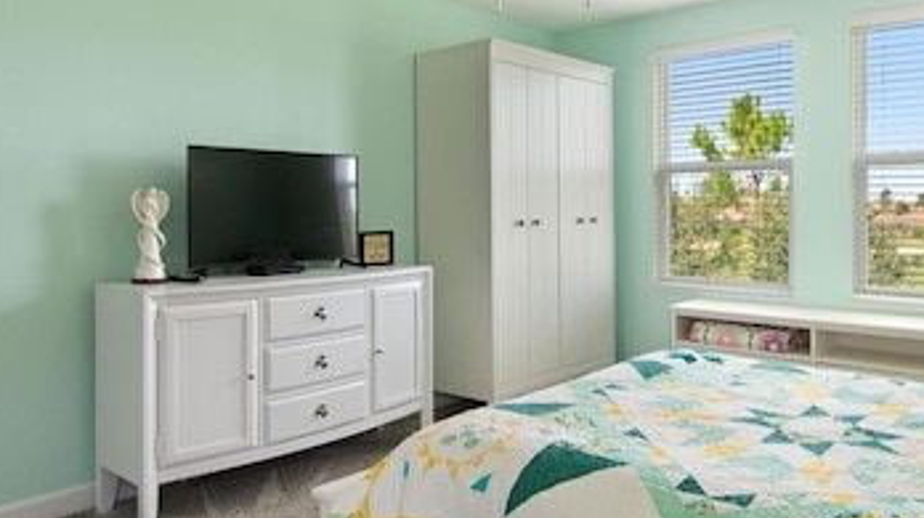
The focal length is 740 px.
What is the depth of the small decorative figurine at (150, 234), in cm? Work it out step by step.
Endpoints: (150, 186), (150, 282)
Physical size ~ 37.7 cm
Size in pixels = 282 - 186 = 96 px
Distance = focal length * physical size / size in pixels = 740 * 37.7 / 96 = 290.6 cm
